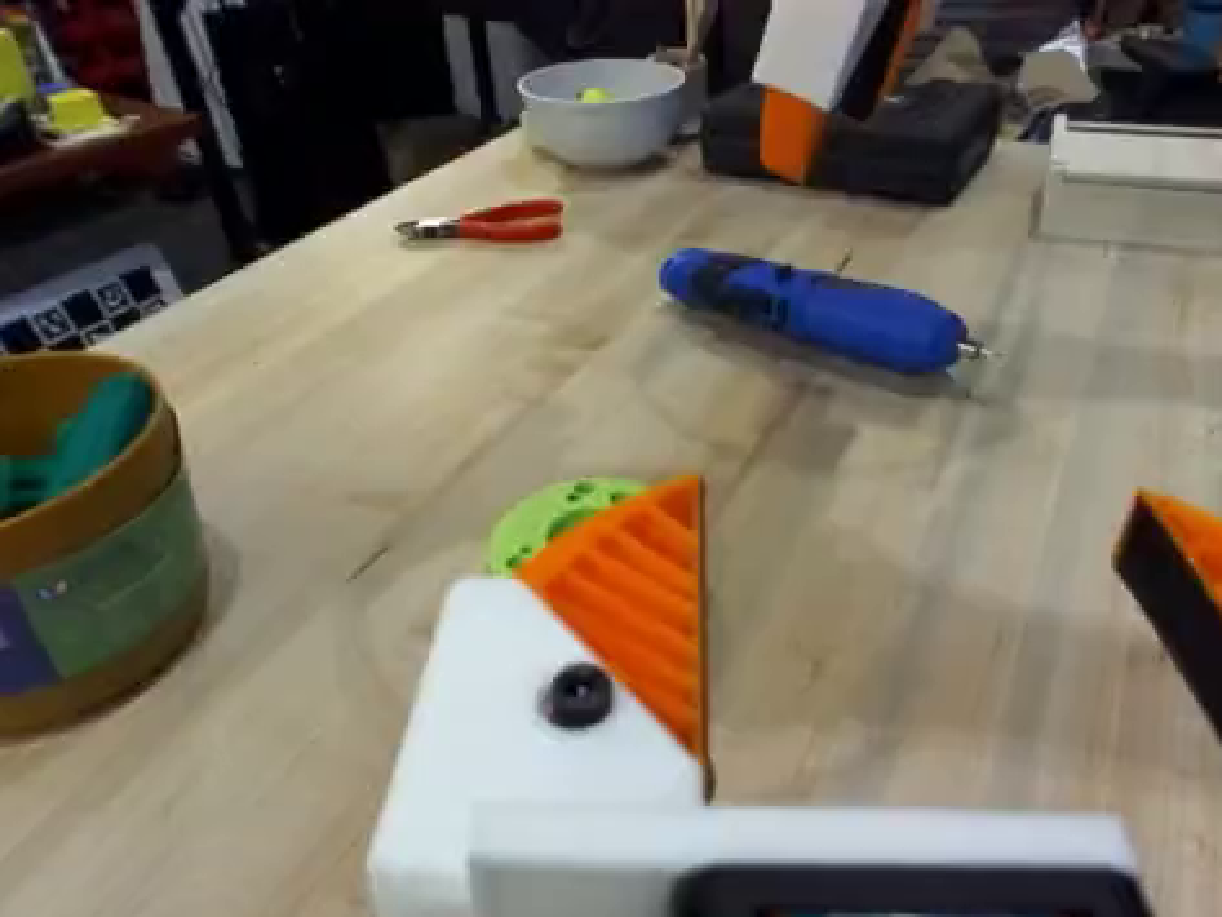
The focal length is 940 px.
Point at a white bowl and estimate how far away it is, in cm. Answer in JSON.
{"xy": [600, 109], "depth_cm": 80.2}
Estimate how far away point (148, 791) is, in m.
0.339
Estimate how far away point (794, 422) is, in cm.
52.1
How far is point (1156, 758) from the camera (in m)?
0.339
